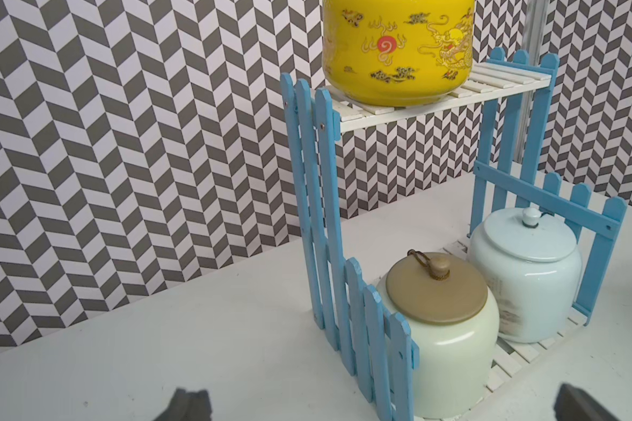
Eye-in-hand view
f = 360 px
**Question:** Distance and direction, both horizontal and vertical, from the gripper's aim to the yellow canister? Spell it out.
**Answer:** Right by twenty-eight millimetres, up by eighty-four millimetres.

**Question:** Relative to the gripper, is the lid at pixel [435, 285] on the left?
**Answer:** No.

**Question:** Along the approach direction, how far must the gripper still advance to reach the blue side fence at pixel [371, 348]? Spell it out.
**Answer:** One hundred sixty-one millimetres.

